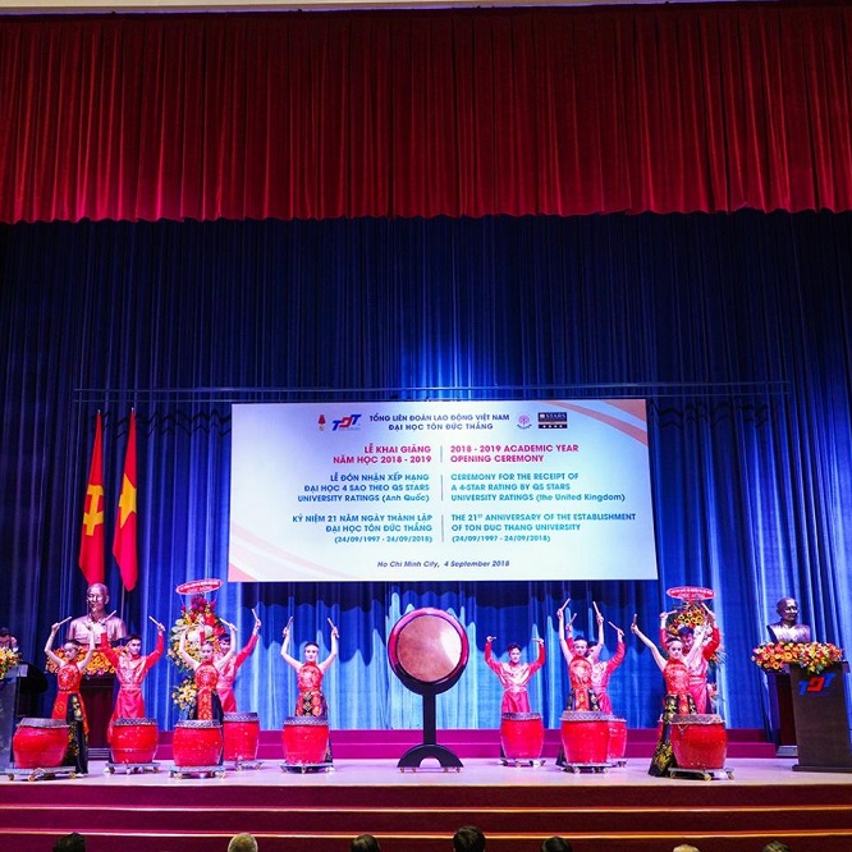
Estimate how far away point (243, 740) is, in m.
7.738
